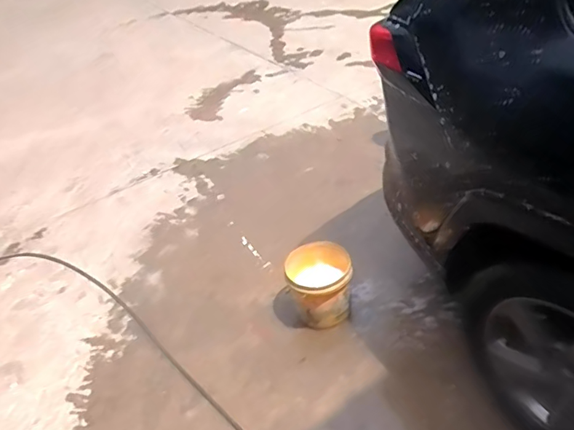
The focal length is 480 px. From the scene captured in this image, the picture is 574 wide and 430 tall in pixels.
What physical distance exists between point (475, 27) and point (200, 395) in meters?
1.449

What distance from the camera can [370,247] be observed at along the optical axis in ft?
7.464

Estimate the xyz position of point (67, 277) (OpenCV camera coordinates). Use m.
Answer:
(-1.014, 0.289, 2.249)

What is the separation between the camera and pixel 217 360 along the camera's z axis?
1848mm

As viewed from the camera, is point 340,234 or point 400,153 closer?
point 400,153

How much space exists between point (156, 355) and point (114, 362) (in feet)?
0.564

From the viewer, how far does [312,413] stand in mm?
1626

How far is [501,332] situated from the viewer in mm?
1451

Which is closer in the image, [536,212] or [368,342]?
[536,212]

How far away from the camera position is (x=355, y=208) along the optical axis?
240.3 cm

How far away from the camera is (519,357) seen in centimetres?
142.3

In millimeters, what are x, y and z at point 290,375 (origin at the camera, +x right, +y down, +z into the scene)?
(14, 587, 1764)

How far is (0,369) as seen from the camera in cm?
189.3

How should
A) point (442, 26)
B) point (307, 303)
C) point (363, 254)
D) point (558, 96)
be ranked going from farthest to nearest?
point (363, 254)
point (307, 303)
point (442, 26)
point (558, 96)

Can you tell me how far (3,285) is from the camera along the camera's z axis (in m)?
2.250

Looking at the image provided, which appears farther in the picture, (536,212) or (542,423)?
(542,423)

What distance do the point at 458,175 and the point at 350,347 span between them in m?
0.844

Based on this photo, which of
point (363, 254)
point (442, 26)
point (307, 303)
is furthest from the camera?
point (363, 254)

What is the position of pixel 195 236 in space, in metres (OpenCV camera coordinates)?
(-0.464, 0.108, 2.455)

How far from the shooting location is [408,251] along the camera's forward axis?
221.6 centimetres

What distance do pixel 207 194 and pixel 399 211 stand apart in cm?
133.4

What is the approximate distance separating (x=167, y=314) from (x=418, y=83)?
134.2cm

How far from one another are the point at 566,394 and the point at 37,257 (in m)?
2.343
